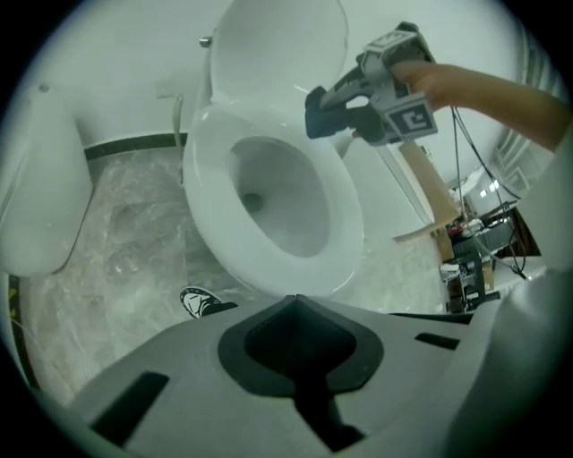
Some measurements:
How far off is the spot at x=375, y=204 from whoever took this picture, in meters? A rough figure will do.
0.70 meters
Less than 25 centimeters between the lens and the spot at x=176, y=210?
no
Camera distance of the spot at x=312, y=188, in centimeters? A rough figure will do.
33 centimeters
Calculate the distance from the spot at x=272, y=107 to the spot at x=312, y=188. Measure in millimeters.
258 millimeters
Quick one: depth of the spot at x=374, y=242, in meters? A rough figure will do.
0.96 meters
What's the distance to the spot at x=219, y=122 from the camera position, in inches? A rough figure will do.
8 inches
